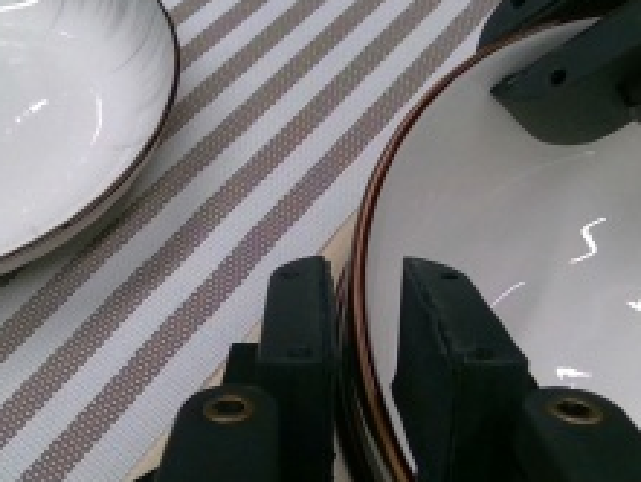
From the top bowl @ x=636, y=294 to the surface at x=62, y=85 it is 23.5 cm.
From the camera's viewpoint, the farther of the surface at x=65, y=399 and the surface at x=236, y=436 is the surface at x=65, y=399.
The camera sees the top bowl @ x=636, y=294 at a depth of 15.7 cm.
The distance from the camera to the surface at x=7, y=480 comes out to 18.7 cm.
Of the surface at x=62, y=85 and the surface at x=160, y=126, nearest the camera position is the surface at x=160, y=126.
